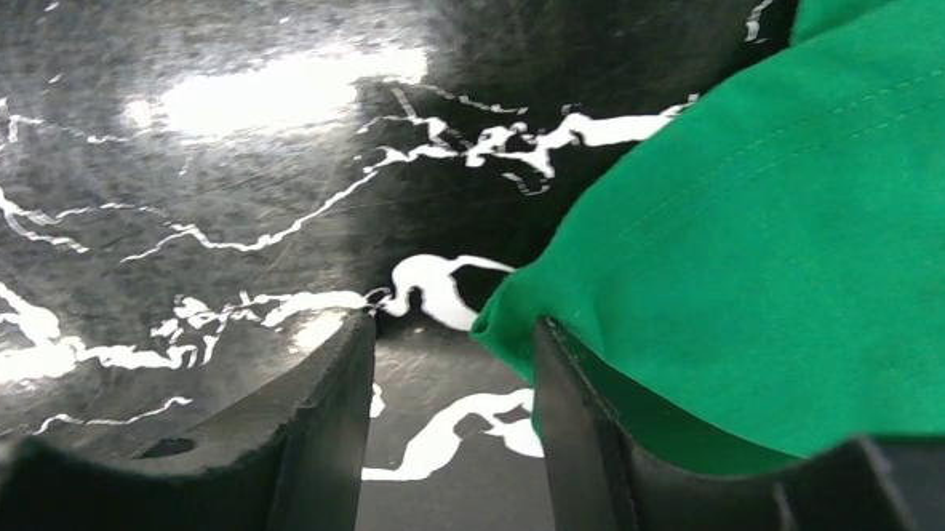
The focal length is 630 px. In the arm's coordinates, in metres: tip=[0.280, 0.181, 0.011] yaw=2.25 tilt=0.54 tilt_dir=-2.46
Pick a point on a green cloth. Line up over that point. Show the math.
Green cloth: pixel (763, 266)
Where the gripper would land: (451, 323)
Offset right in the image ≈ 0.071 m
Offset up in the image ≈ 0.017 m
Image right, in the arm's axes = (cos(yaw), sin(yaw)) = (cos(2.25), sin(2.25)) = (-0.628, 0.778)
Image up, in the arm's axes = (-sin(yaw), cos(yaw)) = (-0.778, -0.628)
Move = offset right × image right + offset up × image up = 0.071 × (-0.628, 0.778) + 0.017 × (-0.778, -0.628) = (-0.058, 0.045) m
Target = tip + move = (0.280, 0.181) + (-0.058, 0.045) = (0.222, 0.226) m
Distance to move = √((-0.058)² + 0.045²) = 0.073 m
Lined up already (within 0.02 m)? 0.073 ≥ 0.02, so no
